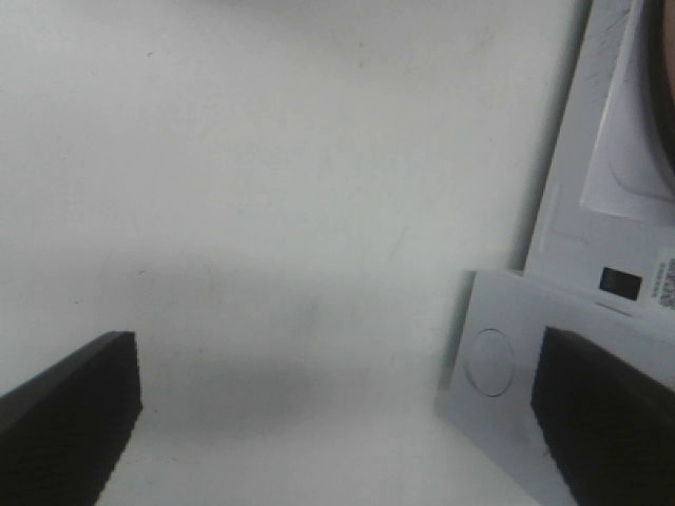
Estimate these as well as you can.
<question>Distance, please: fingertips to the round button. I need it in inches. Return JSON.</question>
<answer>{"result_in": 7.7}</answer>
